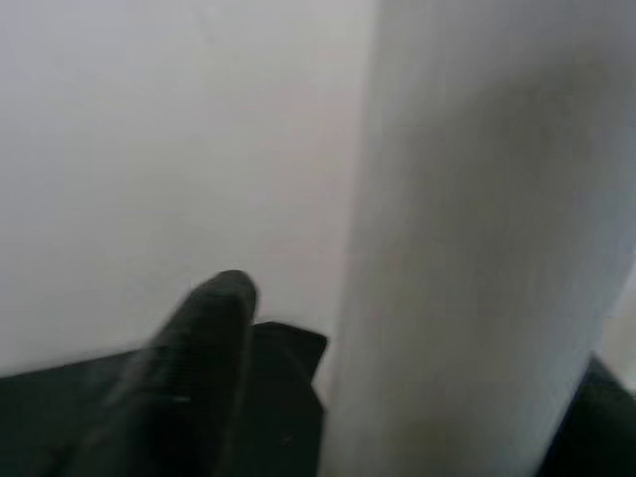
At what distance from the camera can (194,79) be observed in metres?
0.32

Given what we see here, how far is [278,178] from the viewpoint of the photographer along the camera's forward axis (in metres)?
0.38

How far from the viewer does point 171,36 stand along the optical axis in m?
0.31

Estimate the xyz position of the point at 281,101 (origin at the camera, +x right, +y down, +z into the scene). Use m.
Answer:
(-0.035, -0.118, 0.352)

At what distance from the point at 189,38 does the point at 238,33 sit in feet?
0.13

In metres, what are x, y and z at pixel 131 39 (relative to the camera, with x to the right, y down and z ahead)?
(-0.141, -0.147, 0.298)

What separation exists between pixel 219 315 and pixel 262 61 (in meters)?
0.30

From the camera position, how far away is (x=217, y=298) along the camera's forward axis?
0.261 ft

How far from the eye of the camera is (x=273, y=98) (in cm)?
35.0

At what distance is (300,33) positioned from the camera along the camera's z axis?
0.33 m

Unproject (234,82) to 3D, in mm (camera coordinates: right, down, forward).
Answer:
(-73, -128, 335)

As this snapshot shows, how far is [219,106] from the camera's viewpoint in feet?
1.12

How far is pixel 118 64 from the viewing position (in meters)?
0.30

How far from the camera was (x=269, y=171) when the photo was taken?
0.38 meters

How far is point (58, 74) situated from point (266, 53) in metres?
0.15
